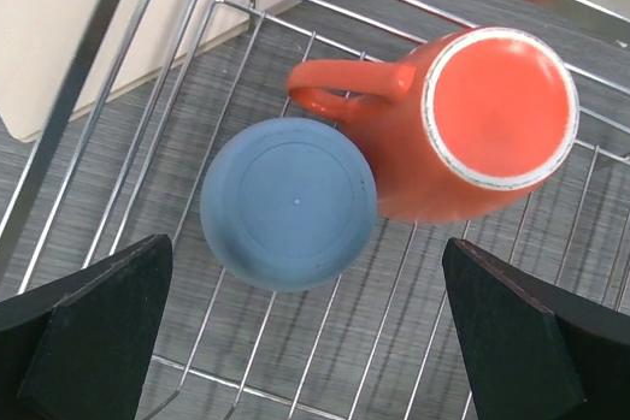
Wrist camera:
1. Please say whether the orange-red mug appears left or right of the small light-blue cup in the photo.
A) right B) left
A)
2. Compared with the orange-red mug, which side is the dish rack at 334,380 on in the image, left or right?
A) left B) right
A)
3. Would you say the dish rack at 334,380 is farther from the viewer than the small light-blue cup, or closer to the viewer?
A) farther B) closer
A)
4. In camera depth, does carrying the dish rack at 334,380 to the orange-red mug take it farther from the lens or closer to the lens?
A) farther B) closer
B)
5. Is the small light-blue cup under 9.1 centimetres across?
A) No B) Yes
B)
6. To get the dish rack at 334,380 to the small light-blue cup, which way does it have to go in the frame: down or up?
A) up B) down
A)
